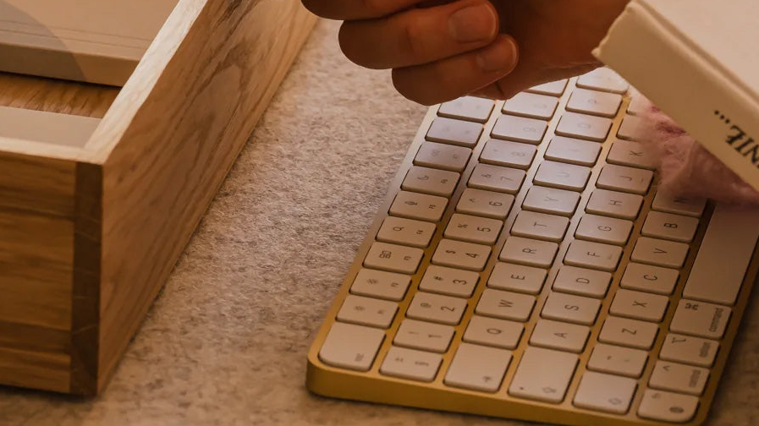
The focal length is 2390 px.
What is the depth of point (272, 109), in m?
0.79
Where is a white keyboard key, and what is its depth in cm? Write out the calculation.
Pixel: (542, 374)
Edges: (507, 391), (577, 361)
Size in pixels = √((577 − 507)² + (391 − 361)²) = 76 px
Actual size ≈ 2.1 cm
Depth = focal length × actual size ÷ size in pixels = 2390 × 2.1 ÷ 76 = 66.0 cm
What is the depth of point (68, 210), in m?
0.63
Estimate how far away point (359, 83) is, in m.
0.81
